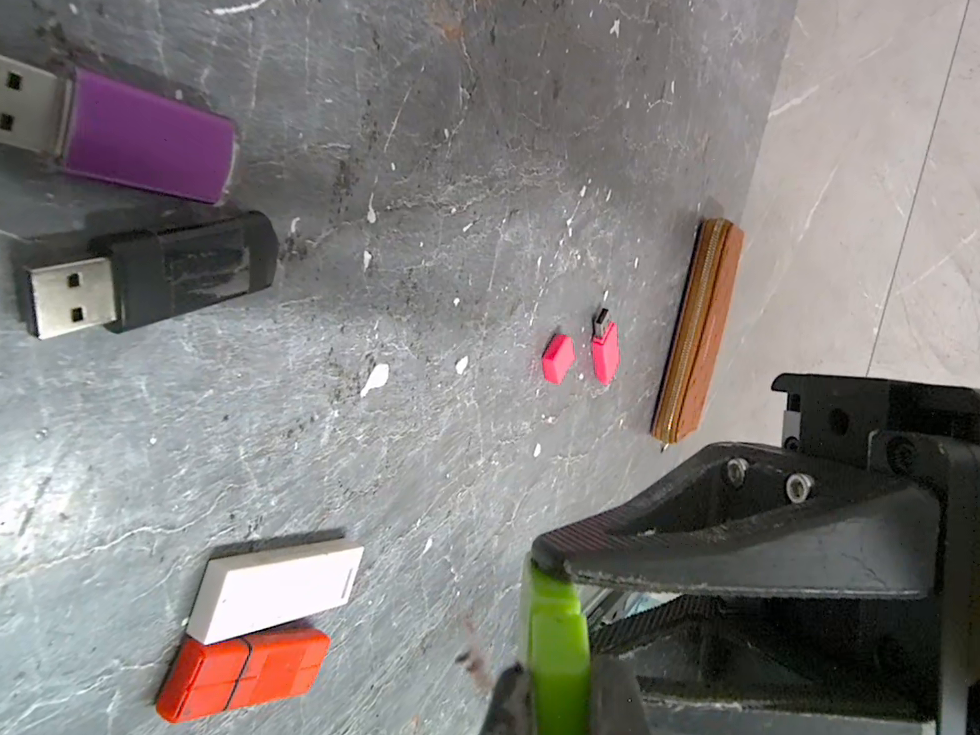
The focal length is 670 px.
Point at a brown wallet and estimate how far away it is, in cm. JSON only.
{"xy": [699, 332], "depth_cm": 59.2}
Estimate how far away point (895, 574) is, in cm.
13.5
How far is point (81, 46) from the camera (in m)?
0.114
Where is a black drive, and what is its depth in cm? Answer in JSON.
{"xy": [159, 277], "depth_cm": 12.9}
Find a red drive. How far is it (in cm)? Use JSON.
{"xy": [244, 677], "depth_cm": 18.0}
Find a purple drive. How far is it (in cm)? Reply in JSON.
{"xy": [149, 132], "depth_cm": 12.1}
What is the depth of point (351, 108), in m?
0.175
